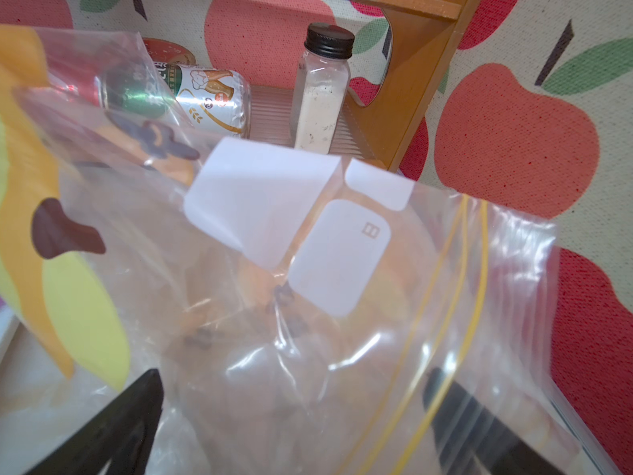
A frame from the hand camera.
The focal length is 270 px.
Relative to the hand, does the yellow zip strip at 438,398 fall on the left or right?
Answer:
right
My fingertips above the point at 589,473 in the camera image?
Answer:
yes
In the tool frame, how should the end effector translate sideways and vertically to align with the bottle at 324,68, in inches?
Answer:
right by 1.1, then up by 4.0
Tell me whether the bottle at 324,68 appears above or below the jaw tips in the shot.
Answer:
above
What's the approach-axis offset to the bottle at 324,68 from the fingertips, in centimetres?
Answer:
20.9
